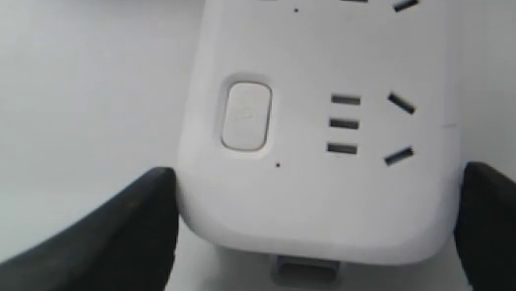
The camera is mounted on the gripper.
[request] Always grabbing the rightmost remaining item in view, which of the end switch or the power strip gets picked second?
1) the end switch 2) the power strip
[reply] 1
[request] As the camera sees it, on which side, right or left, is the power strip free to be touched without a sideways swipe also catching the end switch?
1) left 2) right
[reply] 2
